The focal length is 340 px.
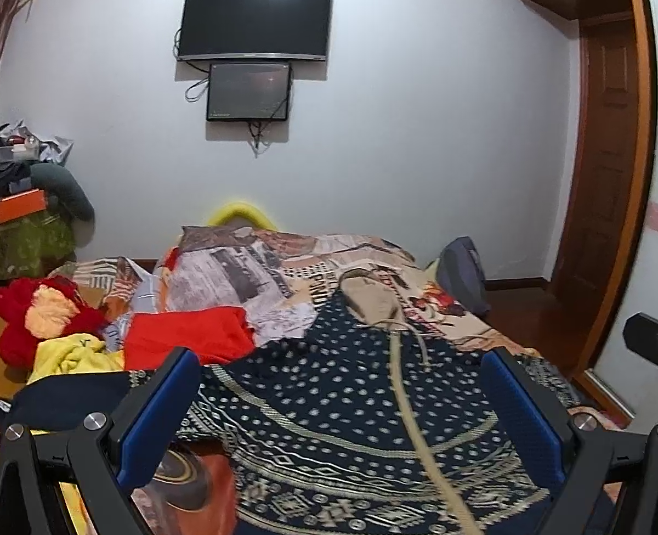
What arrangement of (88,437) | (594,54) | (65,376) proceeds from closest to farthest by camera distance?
(88,437)
(65,376)
(594,54)

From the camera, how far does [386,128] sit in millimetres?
1628

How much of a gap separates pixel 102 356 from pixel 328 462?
433 millimetres

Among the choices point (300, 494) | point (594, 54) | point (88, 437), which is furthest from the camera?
point (594, 54)

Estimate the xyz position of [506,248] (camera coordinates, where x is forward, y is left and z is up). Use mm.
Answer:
(2032, -1190, 122)

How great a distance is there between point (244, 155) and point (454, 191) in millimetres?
1188

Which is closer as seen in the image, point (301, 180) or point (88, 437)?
point (88, 437)

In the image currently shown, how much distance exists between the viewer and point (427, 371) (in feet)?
1.725

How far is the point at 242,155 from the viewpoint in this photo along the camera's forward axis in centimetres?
157.1

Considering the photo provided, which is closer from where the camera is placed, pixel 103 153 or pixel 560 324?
pixel 103 153

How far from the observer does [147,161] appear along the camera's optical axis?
4.893 ft

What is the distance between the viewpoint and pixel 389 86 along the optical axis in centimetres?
154.1

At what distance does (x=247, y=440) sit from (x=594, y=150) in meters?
2.378

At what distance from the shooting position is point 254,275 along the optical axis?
838mm

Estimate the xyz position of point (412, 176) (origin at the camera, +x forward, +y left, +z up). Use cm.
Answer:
(174.8, -45.6, 49.3)

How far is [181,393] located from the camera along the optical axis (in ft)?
0.316

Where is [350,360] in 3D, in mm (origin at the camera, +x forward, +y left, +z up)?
(526, -34, -150)

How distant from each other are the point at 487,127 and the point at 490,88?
24.9 cm

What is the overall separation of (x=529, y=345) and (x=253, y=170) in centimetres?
170.9

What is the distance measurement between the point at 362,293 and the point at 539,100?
6.587ft

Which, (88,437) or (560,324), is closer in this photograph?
(88,437)

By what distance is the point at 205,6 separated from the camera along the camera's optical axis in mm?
1184

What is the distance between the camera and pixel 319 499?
0.909 ft
